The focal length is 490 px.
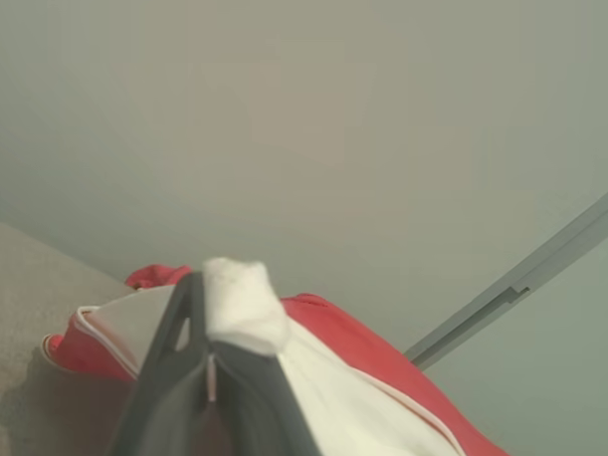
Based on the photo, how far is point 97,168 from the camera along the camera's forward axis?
54.0 cm

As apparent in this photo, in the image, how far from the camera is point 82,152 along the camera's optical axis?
52.7 centimetres

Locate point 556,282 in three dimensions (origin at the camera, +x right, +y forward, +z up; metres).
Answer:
(0.375, 0.806, -0.083)

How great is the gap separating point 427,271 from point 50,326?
582mm

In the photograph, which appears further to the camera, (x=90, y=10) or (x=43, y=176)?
(x=43, y=176)

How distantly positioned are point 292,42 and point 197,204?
0.699 ft

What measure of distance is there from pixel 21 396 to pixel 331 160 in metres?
0.47

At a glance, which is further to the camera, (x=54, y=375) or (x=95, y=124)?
(x=95, y=124)

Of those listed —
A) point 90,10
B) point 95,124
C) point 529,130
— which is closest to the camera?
point 90,10

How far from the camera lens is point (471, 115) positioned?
62.4 cm

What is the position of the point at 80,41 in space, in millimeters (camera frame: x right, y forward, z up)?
(-224, 471, 189)

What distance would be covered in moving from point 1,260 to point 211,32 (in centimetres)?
33.5

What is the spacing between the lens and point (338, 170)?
61.8 centimetres

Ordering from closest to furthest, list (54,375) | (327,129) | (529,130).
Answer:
(54,375)
(327,129)
(529,130)

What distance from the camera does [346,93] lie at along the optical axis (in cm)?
57.1

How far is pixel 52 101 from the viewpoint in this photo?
49.0cm

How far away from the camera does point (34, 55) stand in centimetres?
46.4

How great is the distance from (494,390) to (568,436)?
0.550 ft

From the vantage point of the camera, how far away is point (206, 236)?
24.48 inches

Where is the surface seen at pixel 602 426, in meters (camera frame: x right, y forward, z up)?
(0.512, 0.917, -0.346)

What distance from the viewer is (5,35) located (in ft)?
1.47

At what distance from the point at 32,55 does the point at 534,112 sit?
0.57 metres

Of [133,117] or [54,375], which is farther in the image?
[133,117]
